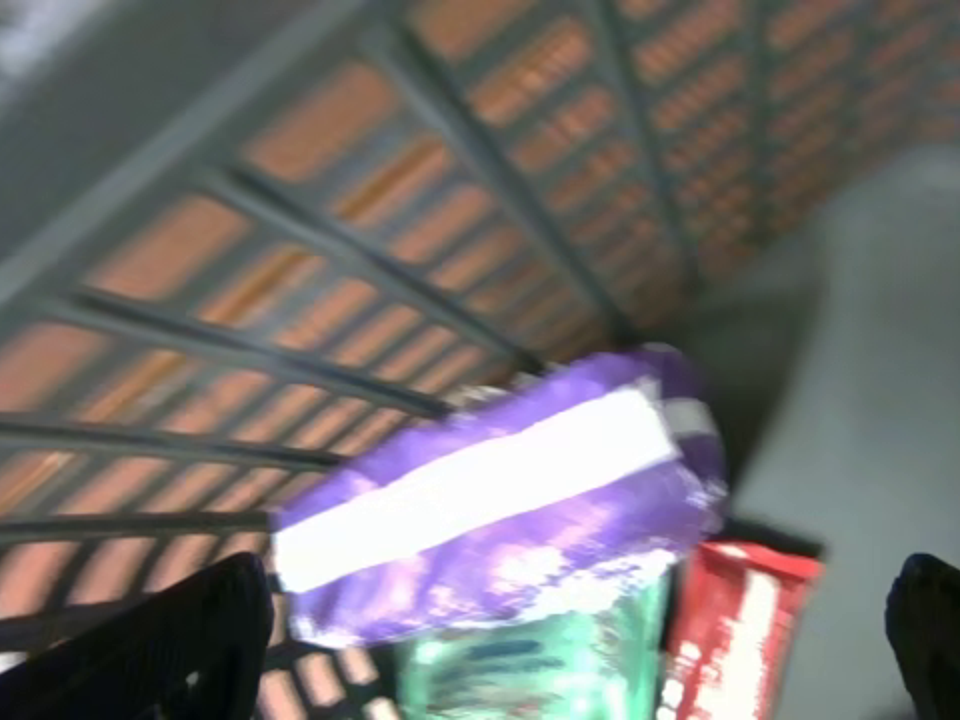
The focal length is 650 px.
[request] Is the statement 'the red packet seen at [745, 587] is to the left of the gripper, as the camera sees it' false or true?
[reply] false
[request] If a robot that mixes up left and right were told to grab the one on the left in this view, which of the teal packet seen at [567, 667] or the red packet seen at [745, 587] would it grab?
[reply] the red packet
